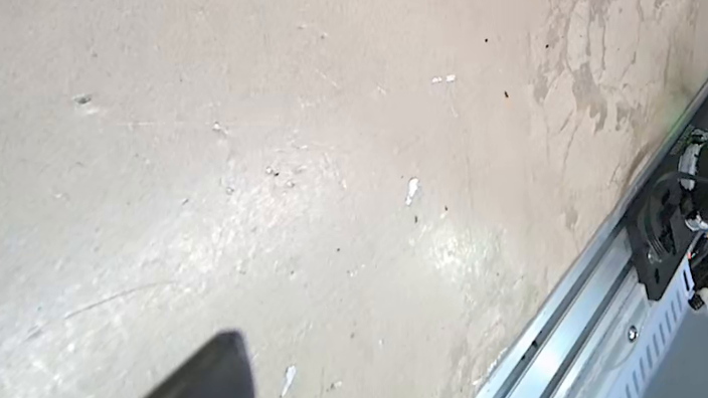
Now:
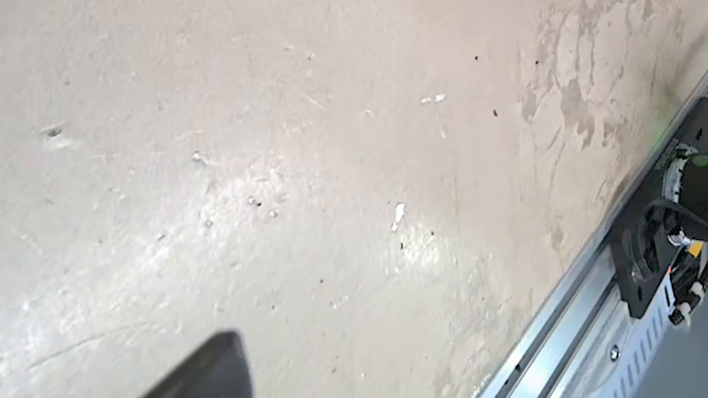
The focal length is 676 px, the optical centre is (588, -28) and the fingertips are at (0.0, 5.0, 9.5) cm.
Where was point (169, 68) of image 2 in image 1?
[189, 43]
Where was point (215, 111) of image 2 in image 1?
[233, 85]
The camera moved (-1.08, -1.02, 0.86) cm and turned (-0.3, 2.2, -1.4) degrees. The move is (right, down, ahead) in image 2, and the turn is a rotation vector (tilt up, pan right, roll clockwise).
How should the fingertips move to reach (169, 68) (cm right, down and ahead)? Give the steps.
Match in image 1: (189, 43)
Lens distortion: small
Without the rotation = (189, 43) rotated by (0.3, -2.2, 1.4) degrees = (152, 31)
Shift in y = 31 − 68 = -37 px
Pixels from centre = 31 − (-28) = 59 px
Depth = (focal length × move down − pixels from centre × move ahead) ÷ shift = (676 × (-1.02) − 59 × 0.86) ÷ (-37) = (-689.52 − 50.74) ÷ (-37) = -740.26 ÷ (-37) = 20.0 cm
Right of the camera = (x − centre x) × depth ÷ focal length = (169 − 588) × 20.0 ÷ 676 = -12.4 cm
Down from the camera = (y − centre y) × depth ÷ focal length = (68 − (-28)) × 20.0 ÷ 676 = 2.8 cm
From the fingertips = (right, down, depth) − fingertips = (-12.4, 2.8, 20.0) − (0.0, 5.0, 9.5) = (-12.4, -2.2, 10.5) cm
Would the fingertips close on that exact spot? no
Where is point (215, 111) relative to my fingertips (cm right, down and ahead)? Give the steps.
Match in image 1: (233, 85)
Lens distortion: small
Without the rotation = (233, 85) rotated by (0.3, -2.2, 1.4) degrees = (197, 75)
Shift in y = 75 − 111 = -36 px
Pixels from centre = 75 − (-28) = 103 px
Depth = (focal length × move down − pixels from centre × move ahead) ÷ shift = (676 × (-1.02) − 103 × 0.86) ÷ (-36) = (-689.52 − 88.58) ÷ (-36) = -778.1 ÷ (-36) = 21.6 cm
Right of the camera ≈ -11.9 cm
Down from the camera ≈ 4.2 cm
From the fingertips = (right, down, depth) − fingertips = (-11.9, 4.2, 21.6) − (0.0, 5.0, 9.5) = (-11.9, -0.8, 12.1) cm
Would the fingertips close on that exact spot? no
